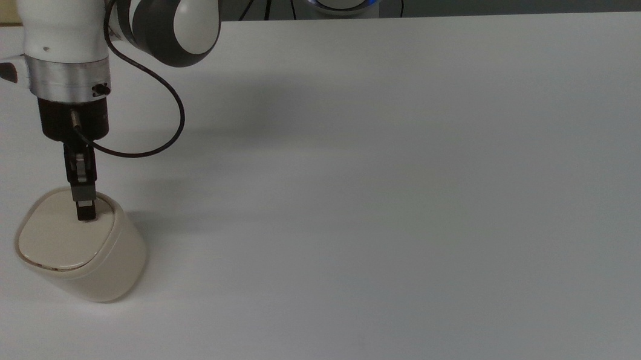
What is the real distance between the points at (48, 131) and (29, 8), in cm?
14.6
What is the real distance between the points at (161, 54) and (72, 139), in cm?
15.5
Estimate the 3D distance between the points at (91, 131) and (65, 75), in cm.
7.7
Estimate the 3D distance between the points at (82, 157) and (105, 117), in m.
0.058
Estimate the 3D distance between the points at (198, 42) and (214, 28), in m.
0.029
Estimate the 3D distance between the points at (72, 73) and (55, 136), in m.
0.088
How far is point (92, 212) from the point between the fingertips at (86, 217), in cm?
1.5
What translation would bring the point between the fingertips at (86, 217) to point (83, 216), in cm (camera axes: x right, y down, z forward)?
0.5, -0.1, -1.8
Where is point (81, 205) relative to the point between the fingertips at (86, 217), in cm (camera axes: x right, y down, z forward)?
0.8, -1.5, -2.6
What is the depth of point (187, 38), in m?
0.613
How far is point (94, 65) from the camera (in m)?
0.624
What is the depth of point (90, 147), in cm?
71.1
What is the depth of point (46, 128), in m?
0.648
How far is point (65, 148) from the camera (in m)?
0.697
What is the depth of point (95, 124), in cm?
66.2
